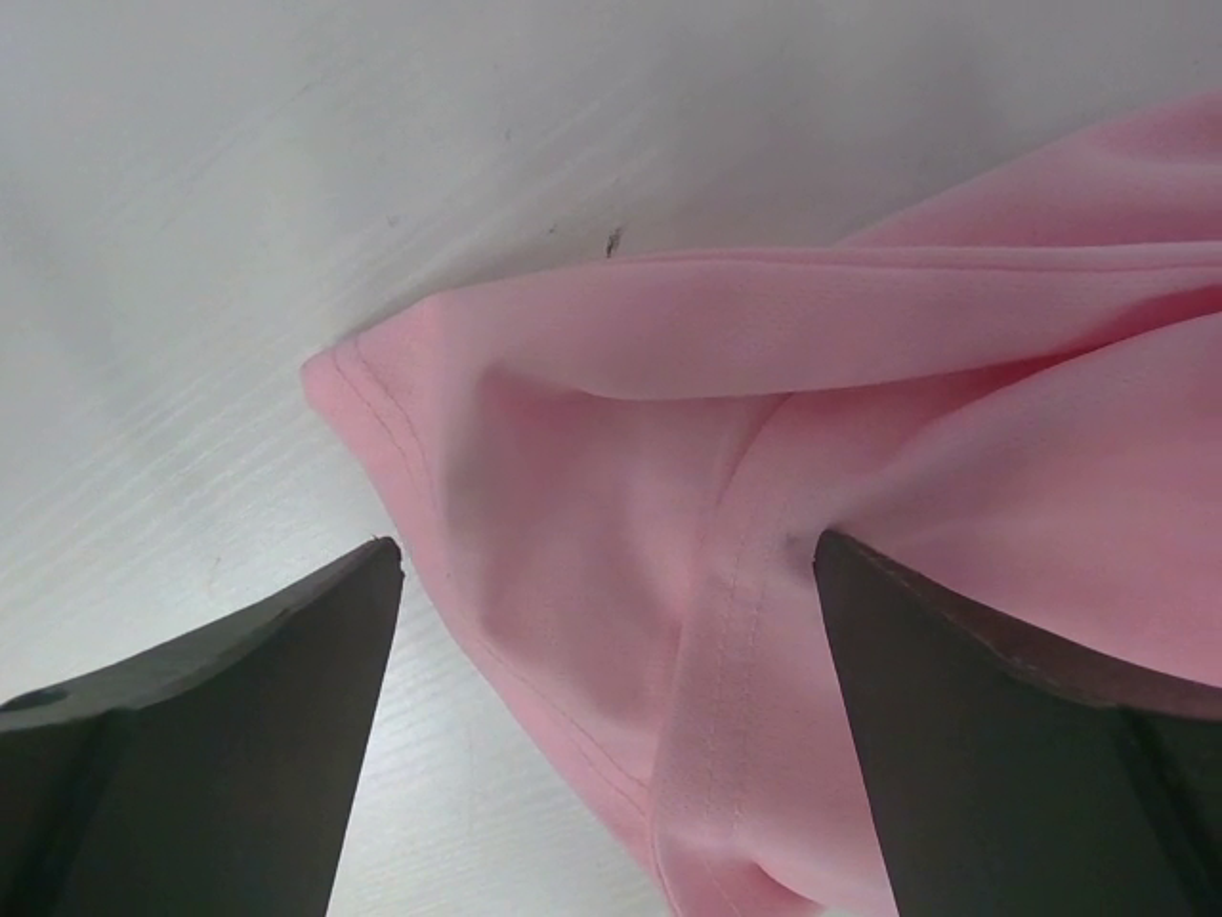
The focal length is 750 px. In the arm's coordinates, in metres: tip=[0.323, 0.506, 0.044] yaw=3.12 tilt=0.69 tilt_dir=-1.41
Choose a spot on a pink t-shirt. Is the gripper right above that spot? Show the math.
Pink t-shirt: at (613, 449)
Spot straight below the gripper: (613, 543)
Gap right in the picture ≈ 0.001 m
Gap up in the picture ≈ 0.020 m
Picture right, in the arm's axes = (cos(yaw), sin(yaw)) = (cos(3.12), sin(3.12)) = (-1.000, 0.022)
Picture up, in the arm's axes = (-sin(yaw), cos(yaw)) = (-0.022, -1.000)
Move = gap right × picture right + gap up × picture up = 0.001 × (-1.000, 0.022) + 0.020 × (-0.022, -1.000) = (-0.001, -0.020) m
New position = tip + move = (0.323, 0.506) + (-0.001, -0.020) = (0.322, 0.486) m
Length of the move = √((-0.001)² + (-0.020)²) = 0.02002 m
Lined up (within 0.02 m)? 0.02002 ≥ 0.02, so no
